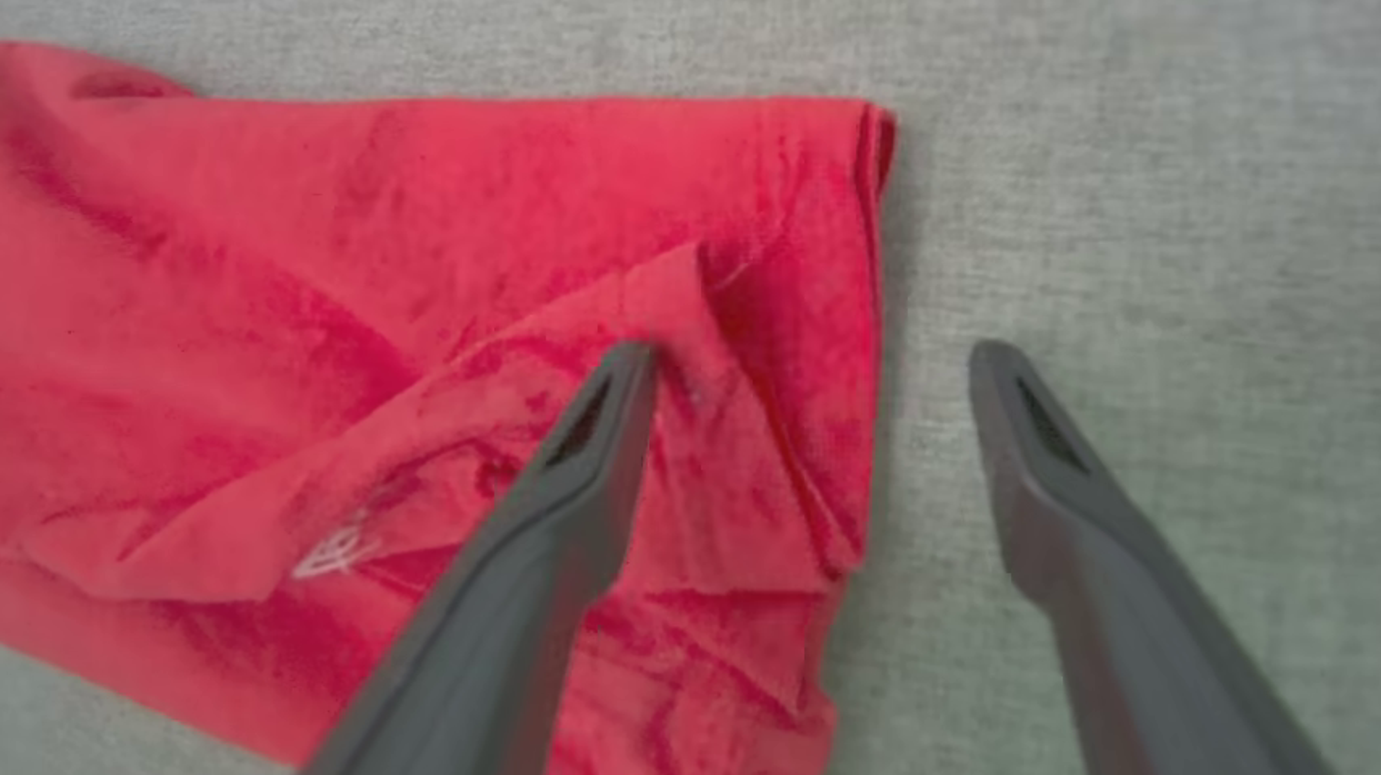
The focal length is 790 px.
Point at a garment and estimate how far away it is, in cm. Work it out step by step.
Location: (191, 333)
Edge pixels: (287, 760), (332, 103)
Size in the image = √((332 - 287)² + (760 - 103)²) = 659 px
Real size ≈ 12.2 cm
Depth = focal length × real size / size in the image = 790 × 12.2 / 659 = 14.6 cm
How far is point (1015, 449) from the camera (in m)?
0.087
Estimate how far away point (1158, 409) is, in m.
0.110
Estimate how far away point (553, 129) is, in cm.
13.6
